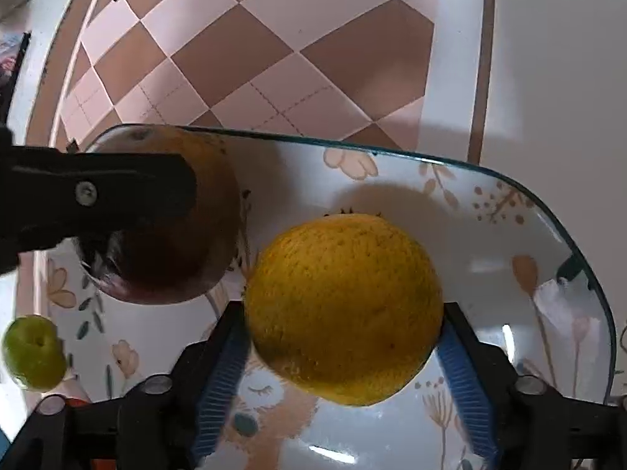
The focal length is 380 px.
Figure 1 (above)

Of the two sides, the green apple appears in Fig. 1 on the left.
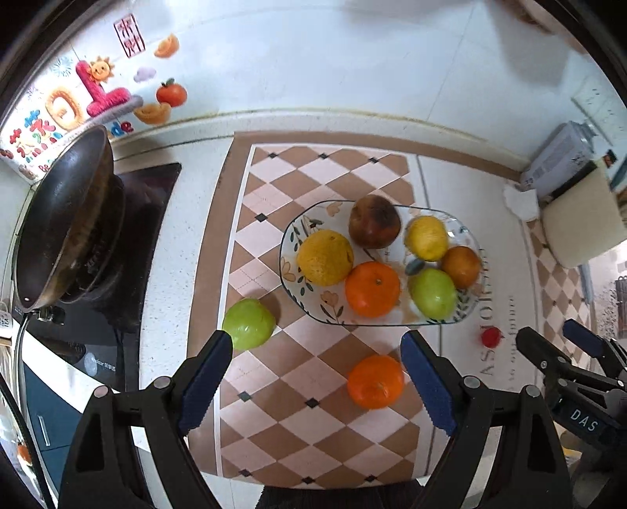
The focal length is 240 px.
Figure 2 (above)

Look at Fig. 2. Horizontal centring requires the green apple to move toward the left.
